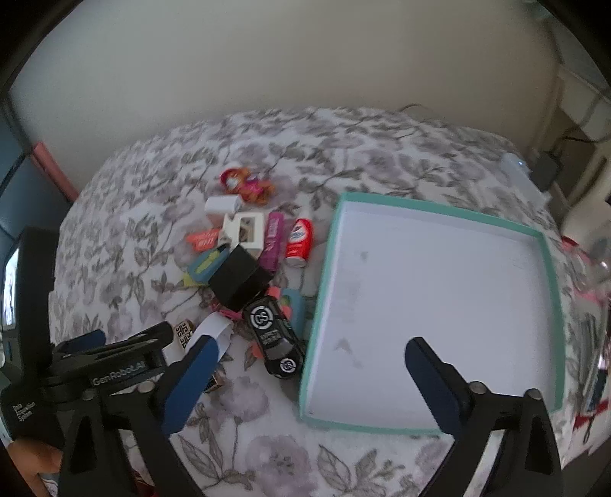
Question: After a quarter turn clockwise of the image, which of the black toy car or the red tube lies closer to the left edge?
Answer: the black toy car

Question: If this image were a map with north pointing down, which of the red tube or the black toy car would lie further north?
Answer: the black toy car

